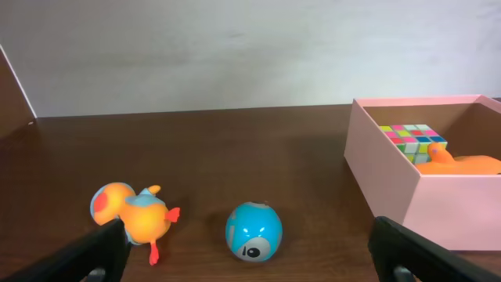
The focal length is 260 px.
Input: Could you tell me the width of the ball near column 253, row 223, in centimetres? Roughly is fine. Return JSON.
Output: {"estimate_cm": 6}
Input: how far the cube near column 411, row 136 from the orange toy near column 142, row 211
Answer in centimetres. Roughly is fine. Return JSON.
Output: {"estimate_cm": 37}
